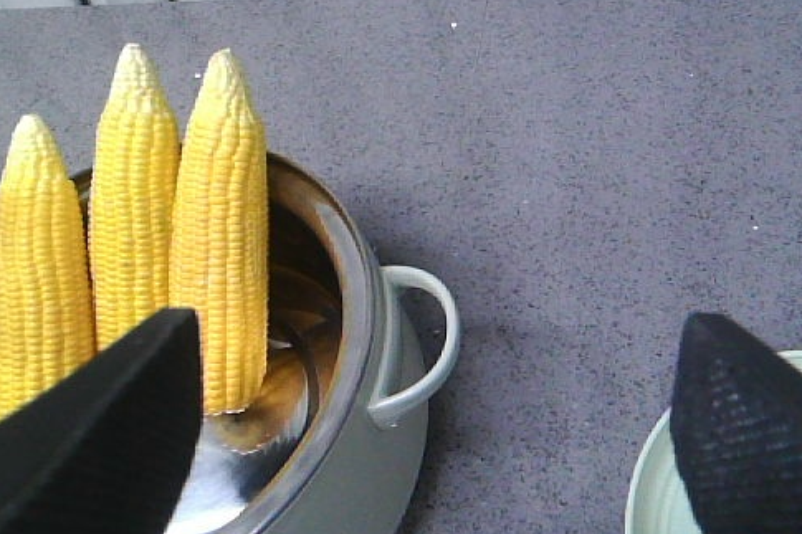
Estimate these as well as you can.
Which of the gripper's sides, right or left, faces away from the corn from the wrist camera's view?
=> right
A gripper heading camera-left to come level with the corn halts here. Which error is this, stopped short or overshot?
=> stopped short
